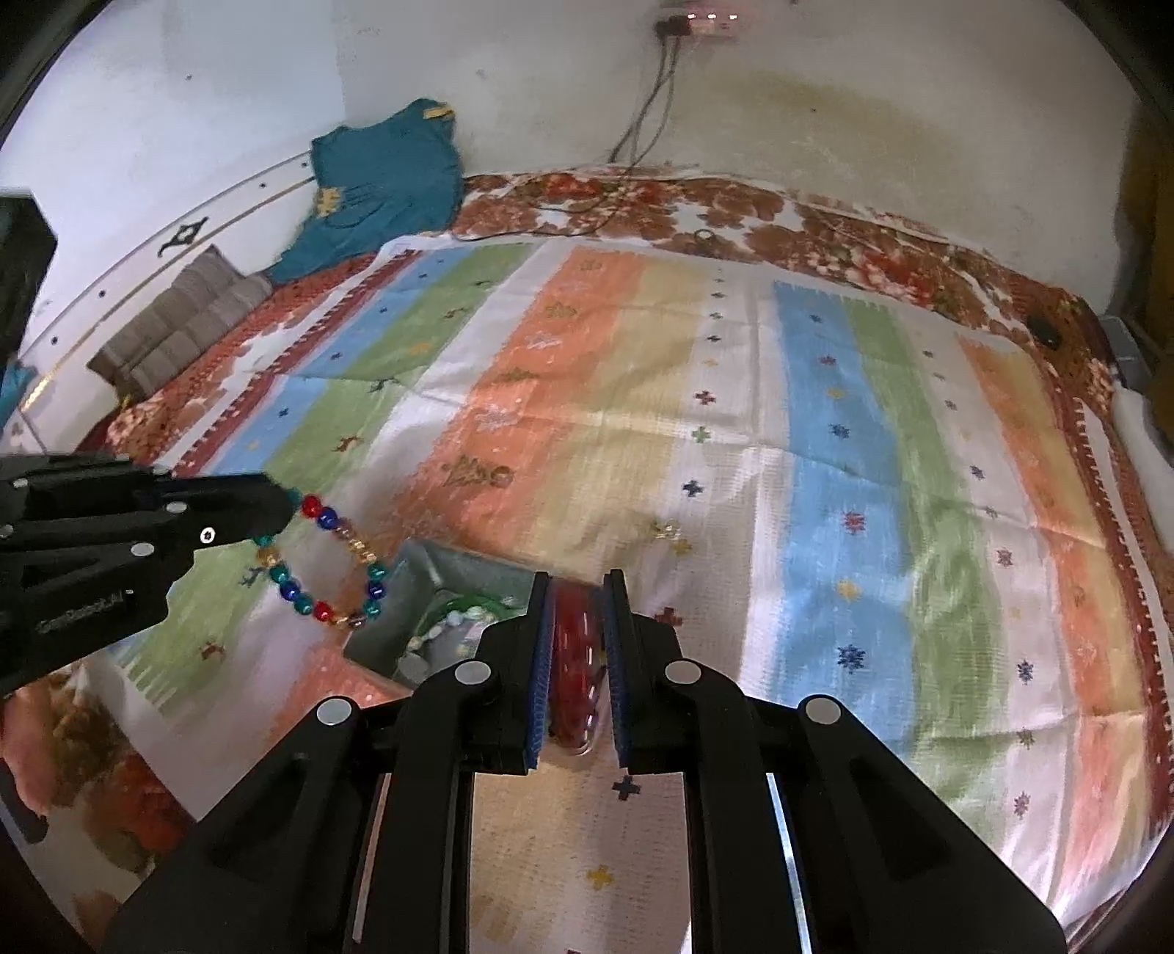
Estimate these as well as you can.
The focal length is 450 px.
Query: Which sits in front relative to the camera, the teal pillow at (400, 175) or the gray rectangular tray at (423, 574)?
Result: the gray rectangular tray
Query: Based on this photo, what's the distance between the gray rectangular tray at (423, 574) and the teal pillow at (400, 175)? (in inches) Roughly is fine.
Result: about 38 inches
